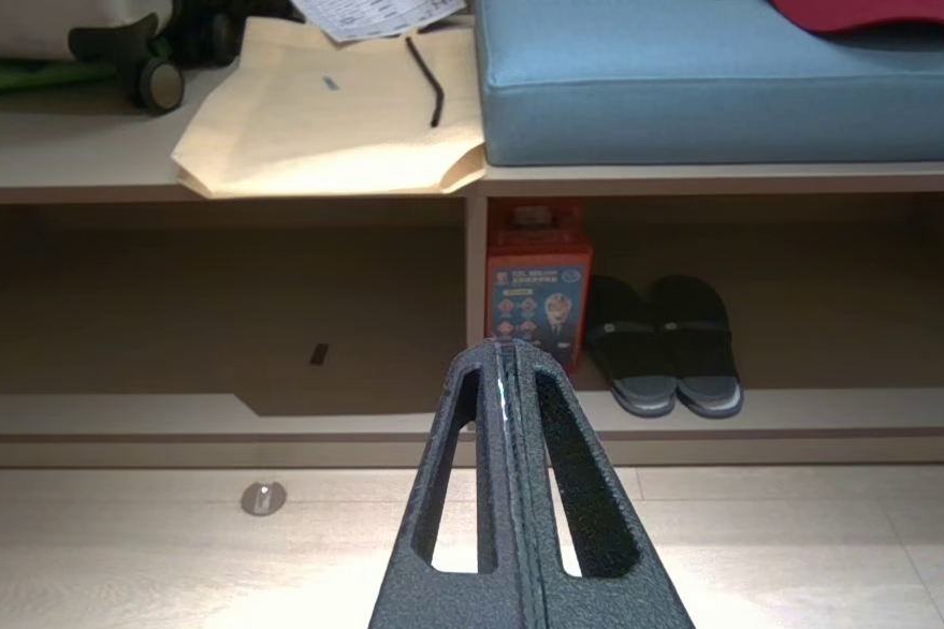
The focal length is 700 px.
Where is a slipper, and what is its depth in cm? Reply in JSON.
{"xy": [619, 334], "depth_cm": 97.7}
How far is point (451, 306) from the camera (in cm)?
107.7
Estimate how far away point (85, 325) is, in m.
1.069
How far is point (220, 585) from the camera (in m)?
0.834
